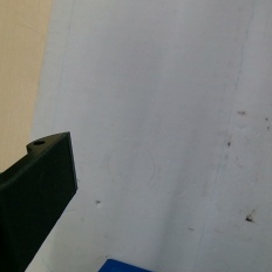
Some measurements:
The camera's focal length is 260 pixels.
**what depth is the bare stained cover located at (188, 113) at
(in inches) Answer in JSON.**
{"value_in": 9.6}

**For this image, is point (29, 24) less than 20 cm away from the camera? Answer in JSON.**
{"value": false}

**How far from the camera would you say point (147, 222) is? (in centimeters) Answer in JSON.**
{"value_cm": 26.2}

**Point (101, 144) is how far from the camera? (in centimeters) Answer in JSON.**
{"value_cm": 27.2}

